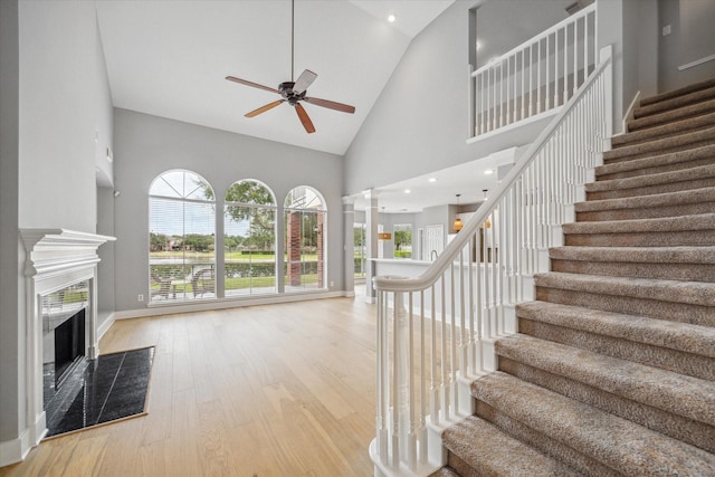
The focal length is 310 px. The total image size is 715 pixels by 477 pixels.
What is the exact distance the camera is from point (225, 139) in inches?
238

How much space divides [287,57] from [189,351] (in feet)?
15.1

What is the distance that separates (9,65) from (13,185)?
0.73m

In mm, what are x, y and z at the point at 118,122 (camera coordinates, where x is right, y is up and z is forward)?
(-3987, 1942, 5121)

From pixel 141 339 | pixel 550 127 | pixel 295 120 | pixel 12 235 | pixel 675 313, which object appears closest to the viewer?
pixel 675 313

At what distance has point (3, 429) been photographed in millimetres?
1860

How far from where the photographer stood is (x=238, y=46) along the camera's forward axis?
4695mm

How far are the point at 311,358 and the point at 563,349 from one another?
2491mm

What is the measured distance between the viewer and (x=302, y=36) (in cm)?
480

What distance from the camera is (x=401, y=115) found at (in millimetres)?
5633

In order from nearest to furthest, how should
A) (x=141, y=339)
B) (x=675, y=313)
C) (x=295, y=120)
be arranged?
(x=675, y=313)
(x=141, y=339)
(x=295, y=120)

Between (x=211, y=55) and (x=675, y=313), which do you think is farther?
(x=211, y=55)

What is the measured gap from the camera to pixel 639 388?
1.21 meters

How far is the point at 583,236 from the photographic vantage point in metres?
2.30

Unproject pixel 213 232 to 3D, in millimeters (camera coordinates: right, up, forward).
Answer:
(-2784, 108, 5941)

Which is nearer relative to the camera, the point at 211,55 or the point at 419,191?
the point at 211,55

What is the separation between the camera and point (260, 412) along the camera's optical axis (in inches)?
91.0

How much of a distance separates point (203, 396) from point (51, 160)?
2236 millimetres

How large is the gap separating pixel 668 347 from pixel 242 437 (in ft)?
7.80

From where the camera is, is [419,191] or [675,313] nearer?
[675,313]

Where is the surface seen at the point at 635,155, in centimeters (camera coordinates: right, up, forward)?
(247, 74, 273)

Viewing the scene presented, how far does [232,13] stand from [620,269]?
17.6ft

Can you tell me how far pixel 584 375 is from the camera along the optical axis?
4.51 ft
